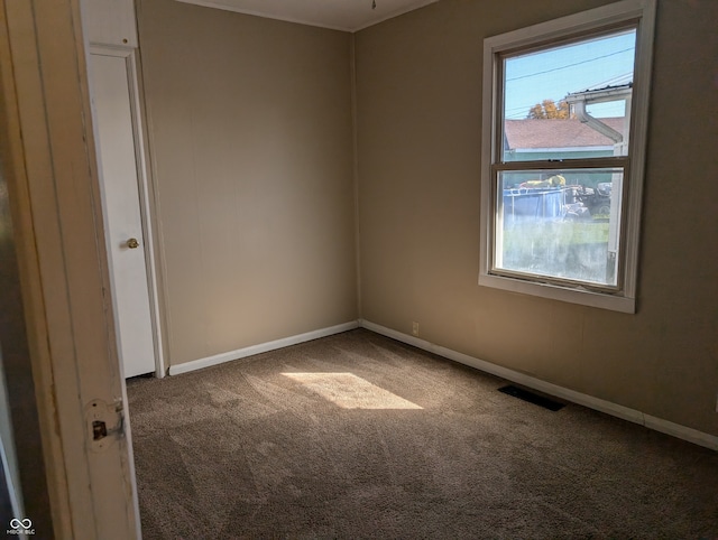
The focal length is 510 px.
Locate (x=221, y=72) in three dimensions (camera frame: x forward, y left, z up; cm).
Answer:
(377, 102, 148)

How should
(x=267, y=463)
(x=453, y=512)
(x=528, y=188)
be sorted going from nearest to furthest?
(x=453, y=512) → (x=267, y=463) → (x=528, y=188)

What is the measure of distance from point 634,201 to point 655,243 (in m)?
0.26

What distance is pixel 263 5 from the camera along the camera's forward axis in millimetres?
3699

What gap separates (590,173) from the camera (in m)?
2.97

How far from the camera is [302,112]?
4.23 meters

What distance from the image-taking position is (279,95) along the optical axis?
408 cm

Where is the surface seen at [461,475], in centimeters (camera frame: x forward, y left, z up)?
(247, -50, -101)

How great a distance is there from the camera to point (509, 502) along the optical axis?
2260 mm

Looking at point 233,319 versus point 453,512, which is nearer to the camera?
point 453,512

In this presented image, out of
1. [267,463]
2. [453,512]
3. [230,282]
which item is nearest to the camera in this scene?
[453,512]

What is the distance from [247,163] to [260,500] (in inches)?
101

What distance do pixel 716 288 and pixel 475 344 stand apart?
64.6 inches

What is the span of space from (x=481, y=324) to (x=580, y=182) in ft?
4.06

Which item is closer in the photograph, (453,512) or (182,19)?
(453,512)

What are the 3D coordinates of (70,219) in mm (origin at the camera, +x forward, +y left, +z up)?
(668, 382, 68)

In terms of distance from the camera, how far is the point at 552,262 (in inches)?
129

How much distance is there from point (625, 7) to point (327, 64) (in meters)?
2.39

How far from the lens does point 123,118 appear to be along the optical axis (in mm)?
3432

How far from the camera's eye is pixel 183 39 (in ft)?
11.7

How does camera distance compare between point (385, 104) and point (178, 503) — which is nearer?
point (178, 503)

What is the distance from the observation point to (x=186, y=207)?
147 inches

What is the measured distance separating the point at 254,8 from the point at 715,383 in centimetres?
382
